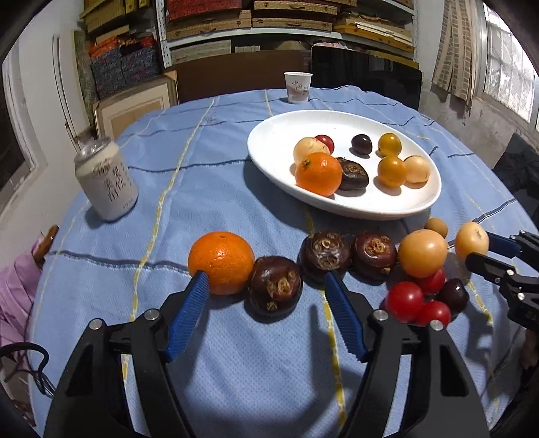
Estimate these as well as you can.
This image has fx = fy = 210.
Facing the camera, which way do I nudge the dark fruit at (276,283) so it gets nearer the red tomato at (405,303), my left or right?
Left
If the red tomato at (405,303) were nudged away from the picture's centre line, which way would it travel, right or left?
Right
